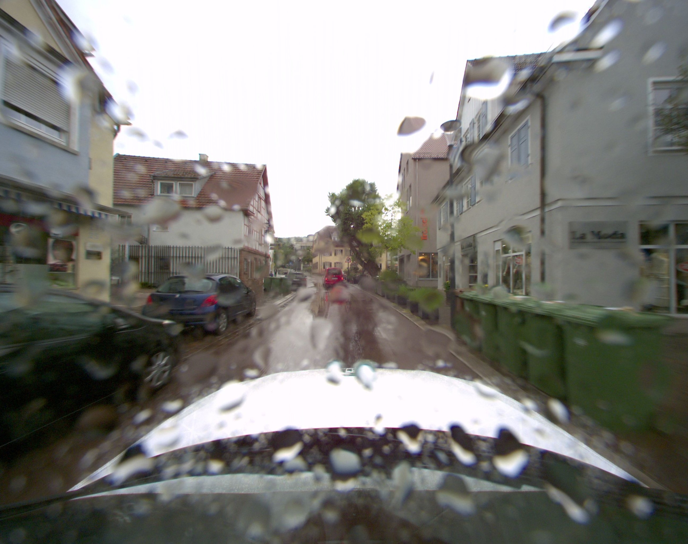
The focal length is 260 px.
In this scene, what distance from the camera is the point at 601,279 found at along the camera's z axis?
6051 millimetres

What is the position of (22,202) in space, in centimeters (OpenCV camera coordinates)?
(-745, -154, 587)

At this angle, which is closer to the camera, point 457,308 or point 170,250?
point 457,308

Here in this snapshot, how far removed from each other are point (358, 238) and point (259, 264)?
9573 millimetres

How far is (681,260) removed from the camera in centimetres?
642

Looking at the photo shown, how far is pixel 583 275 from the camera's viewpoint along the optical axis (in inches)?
239

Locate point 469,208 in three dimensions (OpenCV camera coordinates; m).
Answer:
(5.55, -2.79, 11.83)

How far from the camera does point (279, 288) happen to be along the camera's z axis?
18.5m

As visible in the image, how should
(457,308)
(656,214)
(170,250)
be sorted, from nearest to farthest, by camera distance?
(457,308) → (656,214) → (170,250)

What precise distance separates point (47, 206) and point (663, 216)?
1451 cm

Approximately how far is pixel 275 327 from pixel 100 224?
651 cm

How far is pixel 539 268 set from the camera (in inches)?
263

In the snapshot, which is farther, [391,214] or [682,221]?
[391,214]

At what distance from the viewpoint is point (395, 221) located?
15.5m

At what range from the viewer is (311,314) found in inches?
359

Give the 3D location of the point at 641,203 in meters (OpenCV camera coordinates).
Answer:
(6.77, -1.54, 5.96)

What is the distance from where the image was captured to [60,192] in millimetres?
6180

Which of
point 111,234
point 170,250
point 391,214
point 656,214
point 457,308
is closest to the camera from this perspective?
point 457,308

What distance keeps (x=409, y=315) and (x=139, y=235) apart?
18.9 meters

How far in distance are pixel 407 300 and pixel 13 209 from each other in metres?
11.3

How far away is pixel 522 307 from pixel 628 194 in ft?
17.8

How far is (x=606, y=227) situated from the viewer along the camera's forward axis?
6.03 meters

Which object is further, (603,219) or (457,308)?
(603,219)
